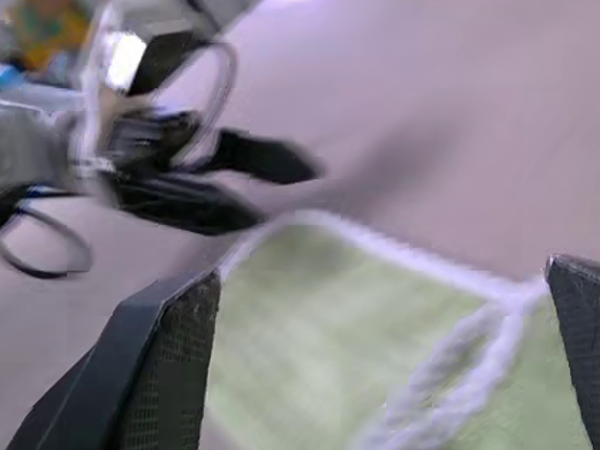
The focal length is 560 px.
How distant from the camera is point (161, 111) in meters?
0.304

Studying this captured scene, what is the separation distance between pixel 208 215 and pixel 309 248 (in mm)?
57

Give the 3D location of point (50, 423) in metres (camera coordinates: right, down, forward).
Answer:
(-0.026, 0.021, 0.060)

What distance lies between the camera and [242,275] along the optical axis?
323 millimetres

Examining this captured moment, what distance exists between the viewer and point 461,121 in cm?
32.3

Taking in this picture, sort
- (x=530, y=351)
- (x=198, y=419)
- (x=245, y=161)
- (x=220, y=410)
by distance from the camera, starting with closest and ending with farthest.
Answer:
1. (x=198, y=419)
2. (x=530, y=351)
3. (x=220, y=410)
4. (x=245, y=161)

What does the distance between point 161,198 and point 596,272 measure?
243 mm

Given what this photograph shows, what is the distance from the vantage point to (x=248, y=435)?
0.235 meters

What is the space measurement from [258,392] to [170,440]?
181mm

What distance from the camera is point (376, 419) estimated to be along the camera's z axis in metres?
0.207

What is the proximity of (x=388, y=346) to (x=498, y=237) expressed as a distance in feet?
0.220

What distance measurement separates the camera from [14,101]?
0.335 meters

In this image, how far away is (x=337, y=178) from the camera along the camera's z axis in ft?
1.134

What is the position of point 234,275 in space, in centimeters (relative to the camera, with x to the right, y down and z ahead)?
(-3.7, 2.9, 32.8)

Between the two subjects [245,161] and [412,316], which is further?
[245,161]

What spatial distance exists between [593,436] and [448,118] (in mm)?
270

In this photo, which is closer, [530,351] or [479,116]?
[530,351]

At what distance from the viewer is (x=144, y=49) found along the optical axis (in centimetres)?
27.4

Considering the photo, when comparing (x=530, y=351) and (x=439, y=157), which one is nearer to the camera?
(x=530, y=351)

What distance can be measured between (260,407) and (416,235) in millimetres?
107

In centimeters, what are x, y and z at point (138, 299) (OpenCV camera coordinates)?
(-2.2, 1.0, 7.9)

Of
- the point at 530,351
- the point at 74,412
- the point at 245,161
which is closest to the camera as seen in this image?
the point at 74,412

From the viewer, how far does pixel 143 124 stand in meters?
0.297
